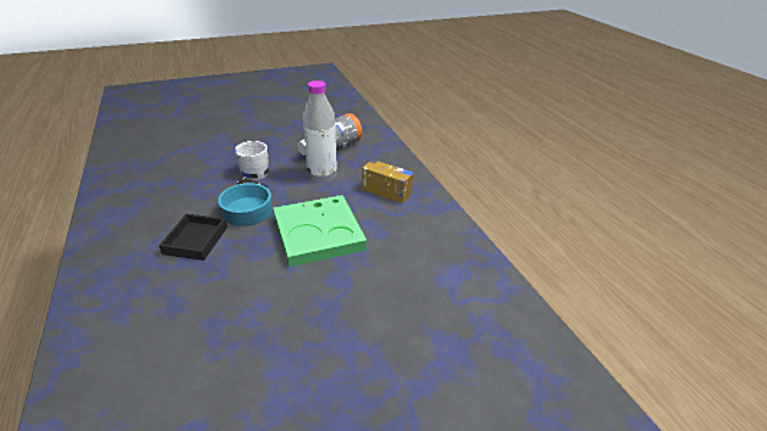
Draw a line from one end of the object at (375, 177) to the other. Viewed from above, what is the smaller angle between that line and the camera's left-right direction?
30 degrees
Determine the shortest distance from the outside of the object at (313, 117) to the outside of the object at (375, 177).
0.068 meters
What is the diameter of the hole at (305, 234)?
0.055 meters
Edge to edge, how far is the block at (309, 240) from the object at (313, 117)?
0.085 meters
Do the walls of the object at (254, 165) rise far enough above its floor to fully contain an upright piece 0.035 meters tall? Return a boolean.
true
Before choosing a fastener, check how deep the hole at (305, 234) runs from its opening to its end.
0.003 meters
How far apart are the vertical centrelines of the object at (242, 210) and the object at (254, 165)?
0.132 meters
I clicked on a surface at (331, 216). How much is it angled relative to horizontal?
0 degrees
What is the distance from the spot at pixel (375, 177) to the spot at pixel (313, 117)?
0.156 meters
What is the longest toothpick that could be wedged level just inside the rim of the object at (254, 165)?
0.056 meters
